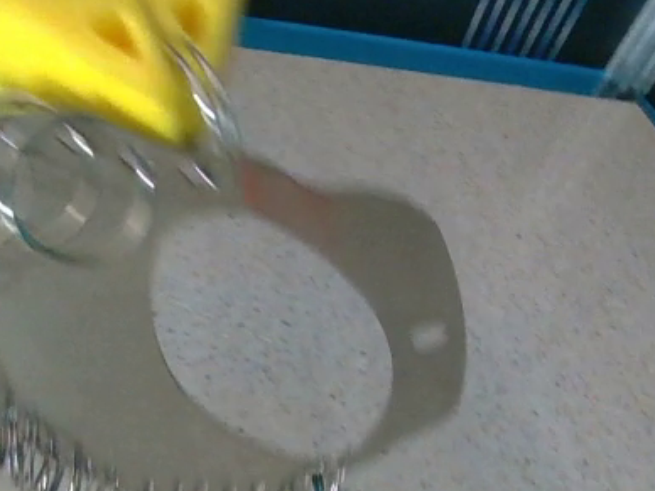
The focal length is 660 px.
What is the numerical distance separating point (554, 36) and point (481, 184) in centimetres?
30.1

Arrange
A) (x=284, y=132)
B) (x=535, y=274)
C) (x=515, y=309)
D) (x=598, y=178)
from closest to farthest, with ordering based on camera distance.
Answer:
(x=515, y=309) → (x=535, y=274) → (x=284, y=132) → (x=598, y=178)

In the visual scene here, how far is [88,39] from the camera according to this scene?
95 millimetres

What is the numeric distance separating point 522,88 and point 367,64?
0.166 meters

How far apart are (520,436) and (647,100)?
21.92 inches

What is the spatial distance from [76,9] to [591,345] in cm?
42.7

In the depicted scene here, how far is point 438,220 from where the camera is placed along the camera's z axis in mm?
499

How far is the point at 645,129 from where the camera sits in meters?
0.702

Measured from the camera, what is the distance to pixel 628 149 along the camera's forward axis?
66.2 cm

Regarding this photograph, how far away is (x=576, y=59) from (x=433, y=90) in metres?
0.246

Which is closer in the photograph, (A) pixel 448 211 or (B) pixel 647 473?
(B) pixel 647 473

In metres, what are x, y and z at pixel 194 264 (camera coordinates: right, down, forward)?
(-0.081, 0.012, 0.405)

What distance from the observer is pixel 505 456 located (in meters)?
0.366

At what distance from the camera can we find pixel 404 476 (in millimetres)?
340

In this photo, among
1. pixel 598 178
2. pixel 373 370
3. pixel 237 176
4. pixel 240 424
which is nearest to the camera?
pixel 237 176

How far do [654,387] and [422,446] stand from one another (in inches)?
7.26

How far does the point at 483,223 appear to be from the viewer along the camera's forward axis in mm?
512

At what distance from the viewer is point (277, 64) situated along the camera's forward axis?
594mm

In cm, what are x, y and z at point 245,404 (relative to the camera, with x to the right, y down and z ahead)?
(-4.3, 8.4, 34.5)

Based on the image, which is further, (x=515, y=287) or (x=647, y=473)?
(x=515, y=287)

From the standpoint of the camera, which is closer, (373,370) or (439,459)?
(439,459)

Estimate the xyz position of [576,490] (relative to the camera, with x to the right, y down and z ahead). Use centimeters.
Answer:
(14.0, 13.7, 36.3)

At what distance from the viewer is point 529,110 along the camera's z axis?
25.94 inches
